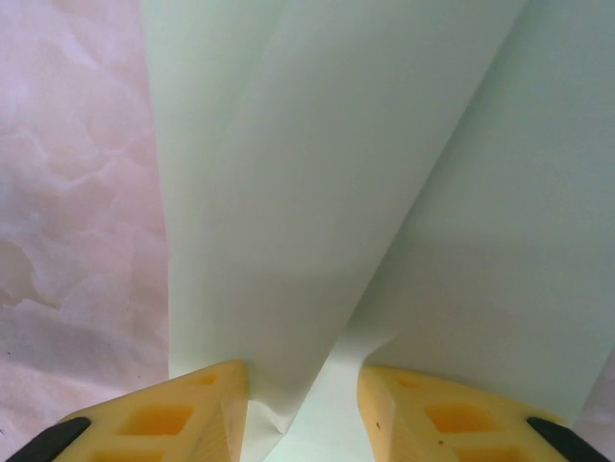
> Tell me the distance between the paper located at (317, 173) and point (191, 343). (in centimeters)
6.4
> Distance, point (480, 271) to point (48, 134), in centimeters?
10.5
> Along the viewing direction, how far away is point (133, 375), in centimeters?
12.6
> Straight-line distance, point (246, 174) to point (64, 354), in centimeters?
11.5
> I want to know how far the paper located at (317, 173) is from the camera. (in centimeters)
7.0
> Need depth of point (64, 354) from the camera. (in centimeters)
13.8
